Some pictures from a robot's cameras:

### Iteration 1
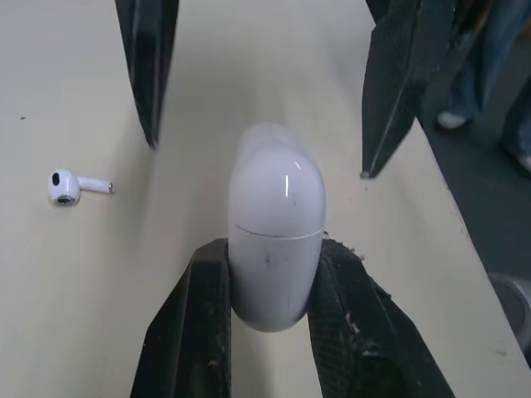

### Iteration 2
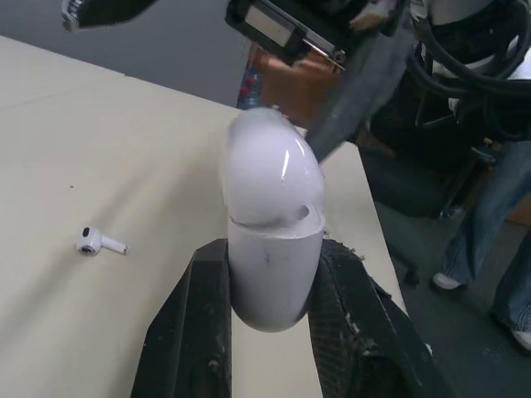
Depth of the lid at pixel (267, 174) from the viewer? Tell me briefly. Somewhere near 6.7 centimeters.
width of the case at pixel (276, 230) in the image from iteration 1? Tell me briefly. Best guess: 1.9 centimeters.
